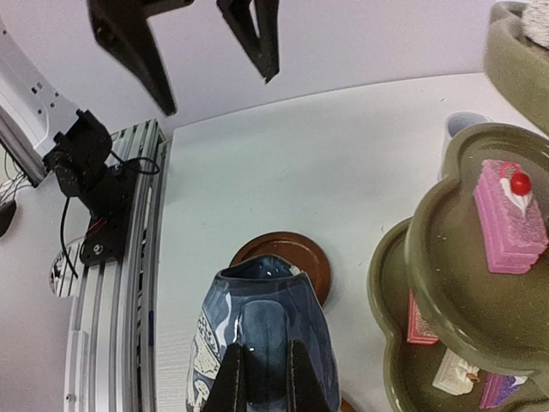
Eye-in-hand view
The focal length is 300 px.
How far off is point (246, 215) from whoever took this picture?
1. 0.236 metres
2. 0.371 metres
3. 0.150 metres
2
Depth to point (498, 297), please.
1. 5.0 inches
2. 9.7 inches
1
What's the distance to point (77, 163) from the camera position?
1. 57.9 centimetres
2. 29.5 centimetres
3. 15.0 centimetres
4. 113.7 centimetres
2
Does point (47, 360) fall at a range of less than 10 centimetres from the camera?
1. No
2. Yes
1
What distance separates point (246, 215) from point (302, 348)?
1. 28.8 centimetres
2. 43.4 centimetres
1
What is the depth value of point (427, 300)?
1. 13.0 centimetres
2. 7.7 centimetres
1
